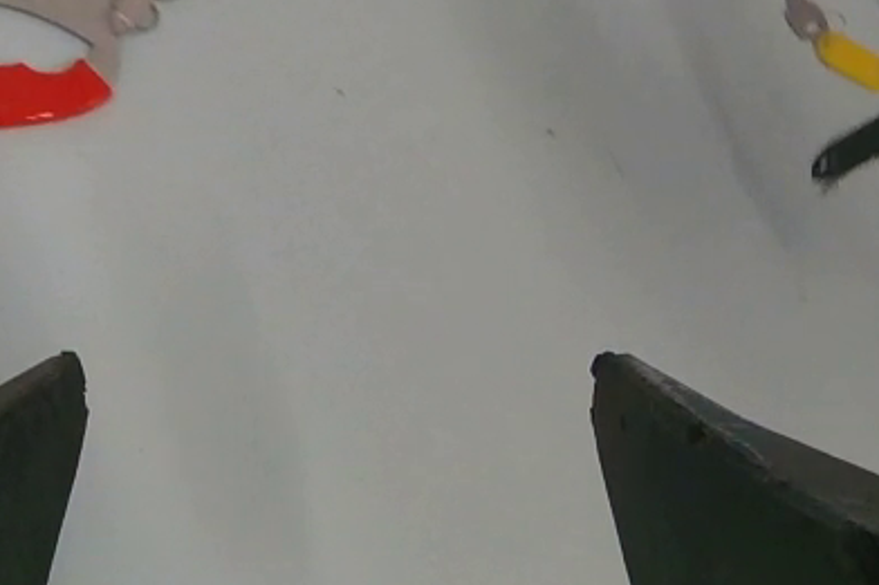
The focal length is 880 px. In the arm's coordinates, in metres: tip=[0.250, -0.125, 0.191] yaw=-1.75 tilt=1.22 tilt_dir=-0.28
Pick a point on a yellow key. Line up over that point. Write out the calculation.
Yellow key: at (842, 54)
Where the gripper would land: (212, 484)
Gap right in the image ≈ 0.324 m
Gap up in the image ≈ 0.226 m
Image right, in the arm's axes = (cos(yaw), sin(yaw)) = (cos(-1.75), sin(-1.75)) = (-0.178, -0.984)
Image up, in the arm's axes = (-sin(yaw), cos(yaw)) = (0.984, -0.178)
Move = gap right × image right + gap up × image up = 0.324 × (-0.178, -0.984) + 0.226 × (0.984, -0.178) = (0.165, -0.359) m
New position = tip + move = (0.250, -0.125) + (0.165, -0.359) = (0.415, -0.484) m
Length of the move = √(0.165² + (-0.359)²) = 0.395 m
Lined up to begin with (within 0.02 m)? 0.395 ≥ 0.02, so no
